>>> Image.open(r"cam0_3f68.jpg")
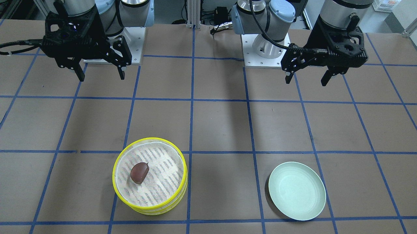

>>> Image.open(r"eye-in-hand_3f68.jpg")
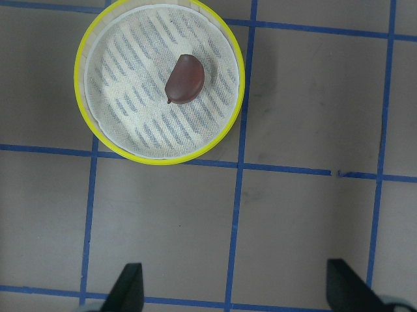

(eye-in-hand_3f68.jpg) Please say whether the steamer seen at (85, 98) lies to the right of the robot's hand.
No.
